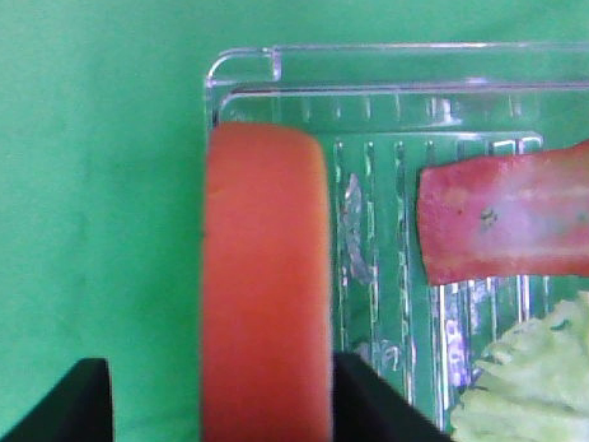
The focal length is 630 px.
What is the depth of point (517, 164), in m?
0.226
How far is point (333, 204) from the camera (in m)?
0.225
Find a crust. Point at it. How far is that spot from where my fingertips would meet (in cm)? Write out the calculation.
Where the fingertips would meet: at (213, 400), depth ≈ 12.1 cm
Crust: at (266, 277), depth ≈ 9.4 cm
Forward = object depth - fingertip depth = 9.4 - 12.1 = -2.7 cm
Right of the fingertips ≈ 0.8 cm
Down from the fingertips ≈ -2.6 cm
Distance = √(forward² + right² + down²) = √((-2.7)² + 0.8² + (-2.6)²) = 3.8 cm
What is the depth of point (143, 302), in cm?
22.1
